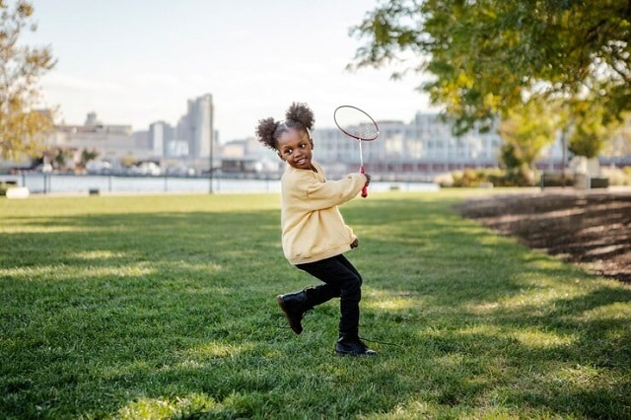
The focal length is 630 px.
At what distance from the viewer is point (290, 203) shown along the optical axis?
466 cm

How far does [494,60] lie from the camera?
10.9m

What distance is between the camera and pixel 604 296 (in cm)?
712

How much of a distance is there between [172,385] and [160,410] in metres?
0.38

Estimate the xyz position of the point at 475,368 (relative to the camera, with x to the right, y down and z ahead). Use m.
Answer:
(1.12, 1.11, 4.39)

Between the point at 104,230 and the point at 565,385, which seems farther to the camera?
the point at 104,230

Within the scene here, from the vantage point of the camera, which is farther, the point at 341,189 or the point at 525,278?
the point at 525,278

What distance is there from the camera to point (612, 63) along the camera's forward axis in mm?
13844

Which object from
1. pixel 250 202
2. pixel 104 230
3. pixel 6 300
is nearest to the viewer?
pixel 6 300

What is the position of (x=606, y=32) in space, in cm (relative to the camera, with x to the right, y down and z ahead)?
(520, -318, 1118)

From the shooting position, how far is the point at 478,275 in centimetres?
865

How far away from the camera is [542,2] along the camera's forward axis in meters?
8.93

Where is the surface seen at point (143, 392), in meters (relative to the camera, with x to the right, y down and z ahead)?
(-1.02, 1.08, 3.70)

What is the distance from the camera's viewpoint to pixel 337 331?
17.5 feet

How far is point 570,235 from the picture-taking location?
534 inches

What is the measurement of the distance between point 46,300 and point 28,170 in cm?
7777

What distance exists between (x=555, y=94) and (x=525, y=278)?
11718 mm

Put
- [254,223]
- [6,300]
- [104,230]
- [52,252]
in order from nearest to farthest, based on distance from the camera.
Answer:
[6,300] < [52,252] < [104,230] < [254,223]

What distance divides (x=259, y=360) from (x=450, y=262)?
5997mm

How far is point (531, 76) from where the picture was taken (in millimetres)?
11039

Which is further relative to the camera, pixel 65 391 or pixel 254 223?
pixel 254 223

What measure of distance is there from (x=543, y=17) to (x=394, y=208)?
14.9m

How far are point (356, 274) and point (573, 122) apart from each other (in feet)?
82.8
